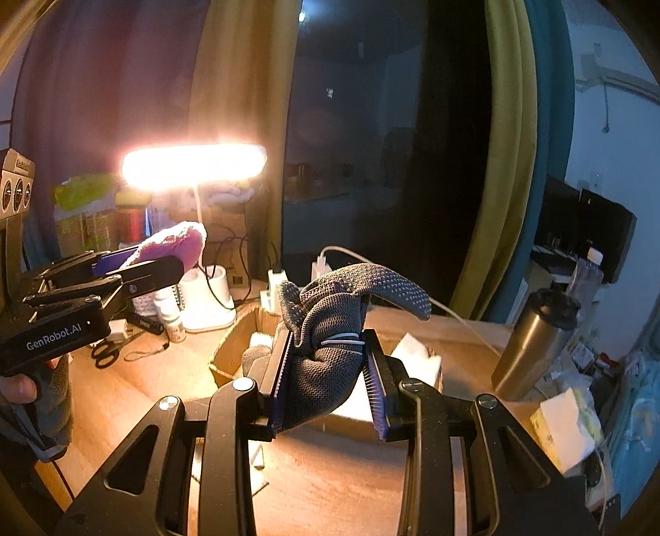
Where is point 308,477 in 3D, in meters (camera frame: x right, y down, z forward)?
(-0.019, 0.223, 0.204)

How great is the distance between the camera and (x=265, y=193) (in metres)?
0.52

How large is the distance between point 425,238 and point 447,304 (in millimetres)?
297

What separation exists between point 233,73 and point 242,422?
610mm

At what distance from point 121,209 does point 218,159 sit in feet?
0.81

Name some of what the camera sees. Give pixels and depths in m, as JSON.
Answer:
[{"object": "grey dotted glove", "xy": [330, 342], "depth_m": 0.106}]

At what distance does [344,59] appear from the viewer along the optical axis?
0.58 metres

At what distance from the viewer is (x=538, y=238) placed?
39.89 inches

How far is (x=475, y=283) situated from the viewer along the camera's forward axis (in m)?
0.82

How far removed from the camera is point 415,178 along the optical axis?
0.77 meters

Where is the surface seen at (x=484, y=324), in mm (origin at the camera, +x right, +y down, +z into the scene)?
(335, 117, 455)

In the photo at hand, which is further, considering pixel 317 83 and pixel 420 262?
pixel 420 262

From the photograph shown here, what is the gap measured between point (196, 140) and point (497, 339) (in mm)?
782

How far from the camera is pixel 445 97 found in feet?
2.12

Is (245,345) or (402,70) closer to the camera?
(245,345)

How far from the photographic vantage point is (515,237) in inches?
29.01

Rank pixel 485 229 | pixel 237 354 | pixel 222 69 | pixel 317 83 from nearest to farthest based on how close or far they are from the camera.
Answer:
pixel 237 354
pixel 222 69
pixel 317 83
pixel 485 229

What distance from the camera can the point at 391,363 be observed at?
93mm
